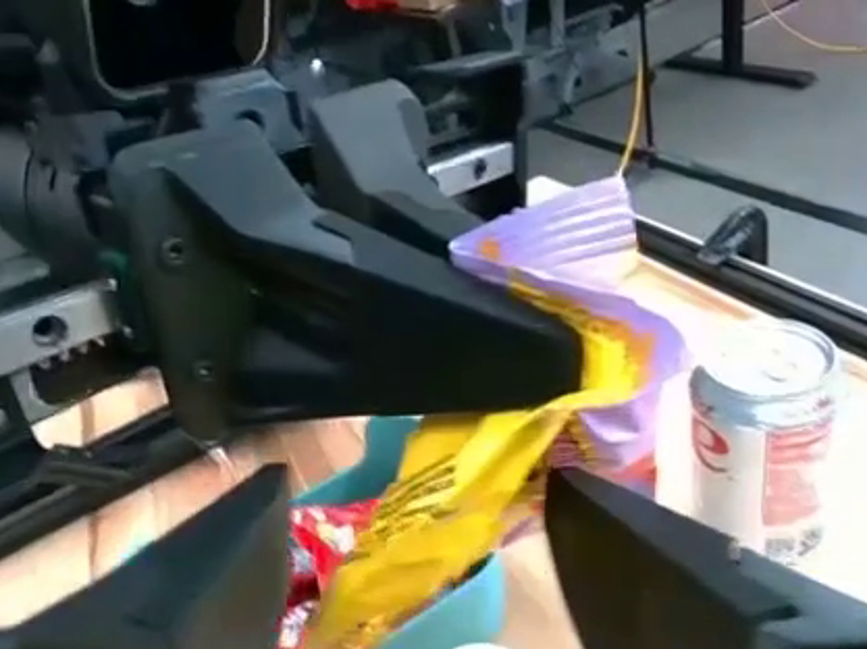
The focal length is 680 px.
For the TCP to aim directly at the translucent teal plastic tray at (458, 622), the required in-plane correction is 1.3 inches to the right and 6.6 inches down.
The forward offset of the translucent teal plastic tray from the gripper's fingertips along the gripper's pointing direction is 6.5 inches.
Seen from the camera, the yellow packet lies at a depth of 3.9 inches.
